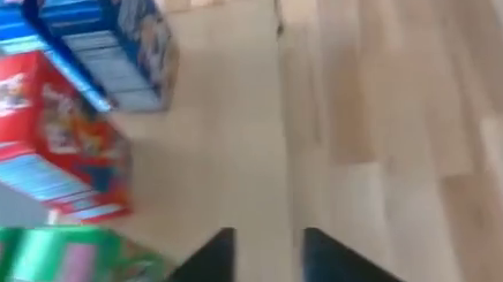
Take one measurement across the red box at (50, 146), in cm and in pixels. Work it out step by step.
True span ≈ 7.5 cm
Endpoints: (27, 195), (78, 92)
Span in the image = √((78 - 27)² + (195 - 92)²) = 115 px
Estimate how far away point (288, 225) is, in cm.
27.4
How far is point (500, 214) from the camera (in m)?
0.284
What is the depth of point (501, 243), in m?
0.276
